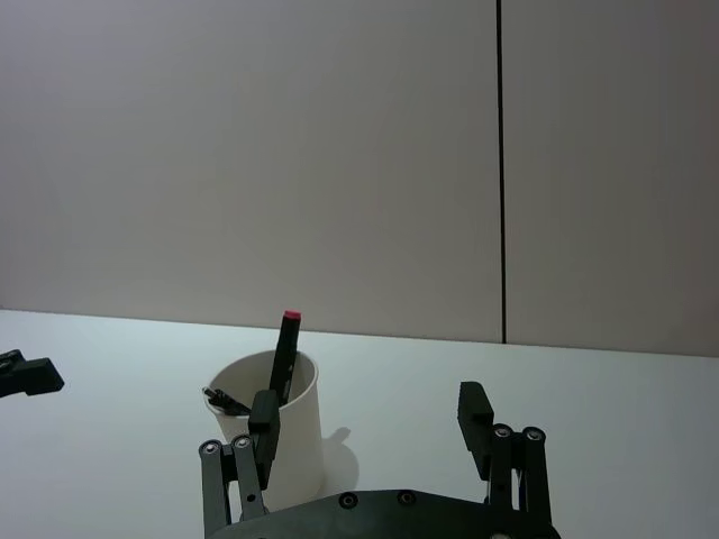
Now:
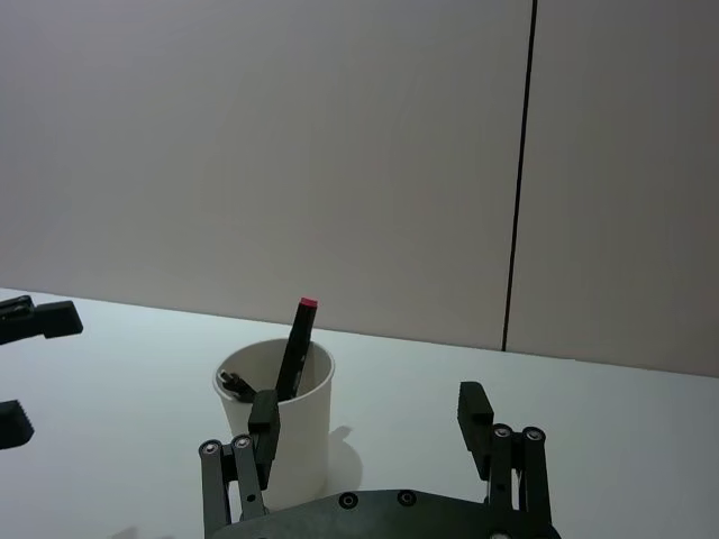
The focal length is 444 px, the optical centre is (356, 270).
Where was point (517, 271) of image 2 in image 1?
[508, 264]
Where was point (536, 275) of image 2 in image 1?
[527, 267]
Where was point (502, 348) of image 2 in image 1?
[503, 340]
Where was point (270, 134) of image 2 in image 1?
[257, 149]
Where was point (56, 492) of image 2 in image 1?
[78, 504]
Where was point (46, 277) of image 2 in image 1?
[67, 300]
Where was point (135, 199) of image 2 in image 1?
[139, 220]
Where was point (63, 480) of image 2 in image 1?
[84, 492]
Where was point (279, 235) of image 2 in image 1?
[275, 245]
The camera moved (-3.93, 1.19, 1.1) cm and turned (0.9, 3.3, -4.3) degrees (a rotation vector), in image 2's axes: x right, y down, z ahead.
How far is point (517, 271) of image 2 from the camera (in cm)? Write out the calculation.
Same point in image 1: (508, 264)
Lens distortion: small
Without the rotation = (508, 264) rotated by (-0.9, -3.3, 4.3) degrees = (480, 281)
Shift in x = 480 - 517 = -37 px
Pixels from centre = 480 - 356 = 124 px
Depth = (focal length * move right - pixels from centre * move ahead) / shift = (444 * (-3.93) - 124 * 1.1) / (-37) = (-1744.92 - 136.4) / (-37) = -1881.32 / (-37) = 50.8 cm
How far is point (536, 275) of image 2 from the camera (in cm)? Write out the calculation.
Same point in image 1: (527, 267)
Lens distortion: small
Without the rotation = (527, 267) rotated by (-0.9, -3.3, 4.3) degrees = (498, 286)
Shift in x = 498 - 536 = -38 px
Pixels from centre = 498 - 356 = 142 px
Depth = (focal length * move right - pixels from centre * move ahead) / shift = (444 * (-3.93) - 142 * 1.1) / (-38) = (-1744.92 - 156.2) / (-38) = -1901.12 / (-38) = 50.0 cm
